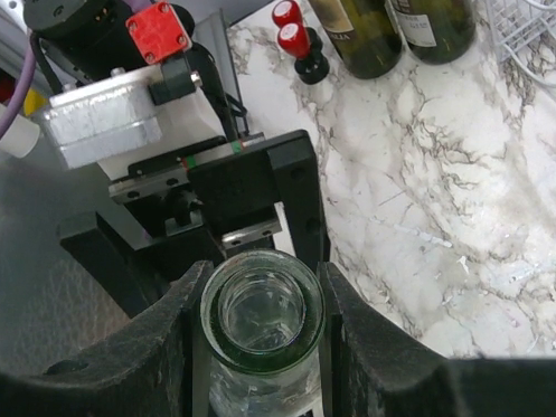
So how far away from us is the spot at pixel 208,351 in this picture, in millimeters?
120 millimeters, roughly.
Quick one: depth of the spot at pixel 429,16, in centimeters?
Looks like 47.2 centimeters.
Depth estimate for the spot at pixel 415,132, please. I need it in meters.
The depth is 0.514 meters.
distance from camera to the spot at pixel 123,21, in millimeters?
The spot at pixel 123,21 sits about 237 millimeters away.
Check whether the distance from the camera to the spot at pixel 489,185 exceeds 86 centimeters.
Nope.
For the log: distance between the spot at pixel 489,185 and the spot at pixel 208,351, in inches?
I'd say 15.7 inches.
